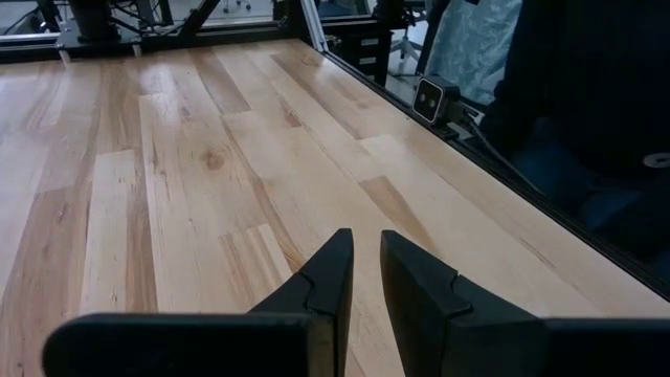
i need the depth for pixel (267, 238)
Measure in mm. A rough figure will do. Write numbers in words. -> Two hundred seventy millimetres.
Give me the range from the camera to pixel (454, 294). Measure in mm. A rough figure will do. Write numbers in words. -> Sixty-five millimetres.
Report the point-to-point distance between pixel (526, 236) and pixel (325, 249). Measure in mm. A rough figure will do. Write numbers in words. -> Two hundred fifty-three millimetres.
Find the distance between pixel (526, 236) and the camera. Measure in mm. A rough figure will do. Write numbers in words. -> Two hundred eighty-two millimetres.
Give the 3D distance separating pixel (194, 50) and pixel (235, 264). Measure in mm. A rough figure will do. Write numbers in words. -> Five hundred fifty-two millimetres.
Can you estimate how far pixel (454, 294) is from pixel (75, 274) in mm? A rough figure will do. Write numbers in words. -> Two hundred seventy millimetres.
